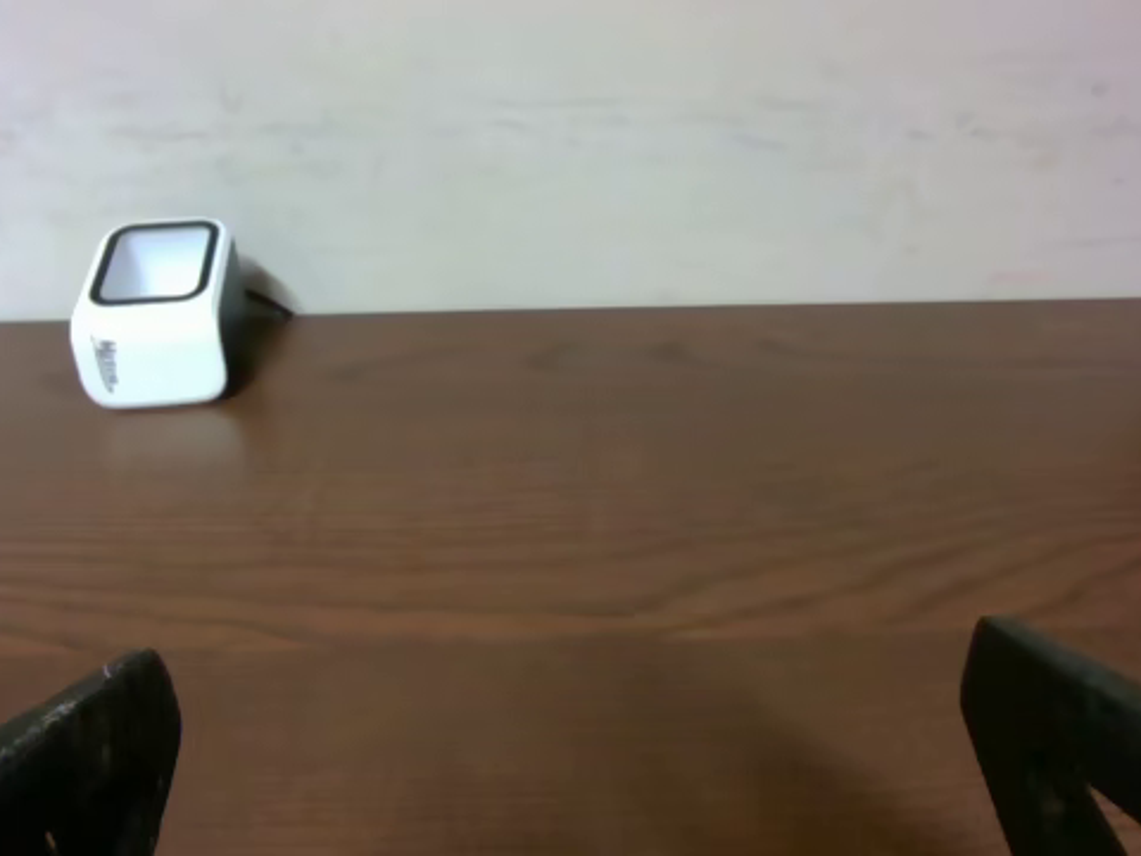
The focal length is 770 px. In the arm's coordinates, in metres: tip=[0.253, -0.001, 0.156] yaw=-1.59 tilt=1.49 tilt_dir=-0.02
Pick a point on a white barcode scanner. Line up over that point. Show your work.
White barcode scanner: at (160, 310)
Spot straight below the gripper: below the picture
Error right in the picture: about -0.239 m
Error up in the picture: about 0.369 m
Picture right, in the arm's axes = (cos(yaw), sin(yaw)) = (cos(-1.59), sin(-1.59)) = (-0.019, -1.000)
Picture up, in the arm's axes = (-sin(yaw), cos(yaw)) = (1.000, -0.019)
Move = error right * picture right + error up * picture up = -0.239 * (-0.019, -1.000) + 0.369 * (1.000, -0.019) = (0.374, 0.232) m
Target = tip + move = (0.253, -0.001) + (0.374, 0.232) = (0.627, 0.231) m
Distance to move = sqrt(0.374^2 + 0.232^2) = 0.440 m
Lined up to begin with (within 0.02 m)? 0.440 >= 0.02, so no
